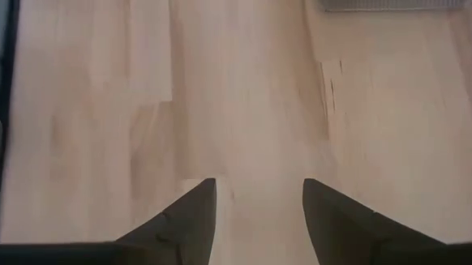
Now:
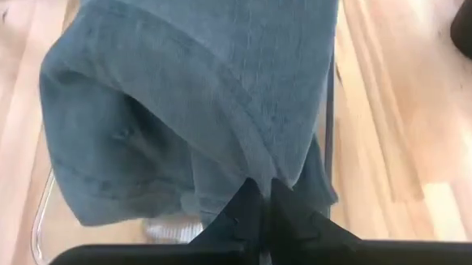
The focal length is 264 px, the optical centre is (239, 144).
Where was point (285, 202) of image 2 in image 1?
on the gripper
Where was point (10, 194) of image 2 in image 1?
[154, 11]
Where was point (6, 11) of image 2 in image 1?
out of view
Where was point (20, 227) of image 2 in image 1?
[172, 34]
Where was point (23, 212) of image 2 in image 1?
[172, 23]
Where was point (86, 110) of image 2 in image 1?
out of view
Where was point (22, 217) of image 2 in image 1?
[171, 27]
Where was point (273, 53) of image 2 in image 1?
out of view
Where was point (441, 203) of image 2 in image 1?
out of view
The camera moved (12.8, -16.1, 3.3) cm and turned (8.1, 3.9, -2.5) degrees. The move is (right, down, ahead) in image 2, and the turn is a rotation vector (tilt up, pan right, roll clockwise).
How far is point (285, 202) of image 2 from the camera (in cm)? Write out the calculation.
In image 1: it moves with the camera, so can't triangulate
Depth ≈ 8.2 cm
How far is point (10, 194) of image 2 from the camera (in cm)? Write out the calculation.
In image 1: (154, 11)
Lens distortion: small
Without the rotation = (154, 11) rotated by (-8.1, -3.9, 2.5) degrees = (144, 49)
Shift in y = 49 - 194 = -145 px
Pixels from centre = 49 - 144 = -95 px
Depth = (focal length · move down - pixels from centre · move ahead) / shift = (264 · (-16.1) - (-95) · 3.3) / (-145) = (-4250.4 - (-313.5)) / (-145) = -3936.9 / (-145) = 27.2 cm
